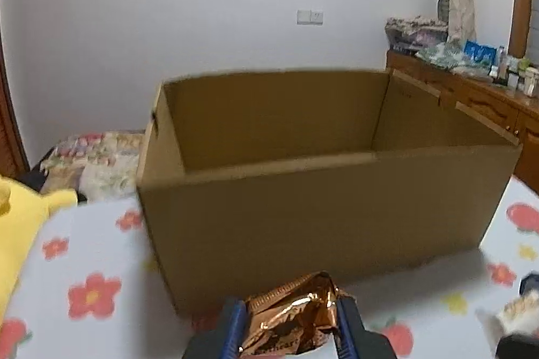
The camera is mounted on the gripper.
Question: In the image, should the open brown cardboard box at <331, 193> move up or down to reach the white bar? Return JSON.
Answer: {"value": "down"}

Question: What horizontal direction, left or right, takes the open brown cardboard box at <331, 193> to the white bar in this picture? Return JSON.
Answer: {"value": "right"}

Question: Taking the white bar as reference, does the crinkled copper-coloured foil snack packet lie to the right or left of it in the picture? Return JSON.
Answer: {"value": "left"}

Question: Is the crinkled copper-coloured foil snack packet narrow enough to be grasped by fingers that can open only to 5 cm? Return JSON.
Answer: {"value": true}

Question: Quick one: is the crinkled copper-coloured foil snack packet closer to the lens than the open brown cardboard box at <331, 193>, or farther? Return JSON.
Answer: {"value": "closer"}

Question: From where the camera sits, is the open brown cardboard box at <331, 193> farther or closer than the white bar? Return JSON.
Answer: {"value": "farther"}

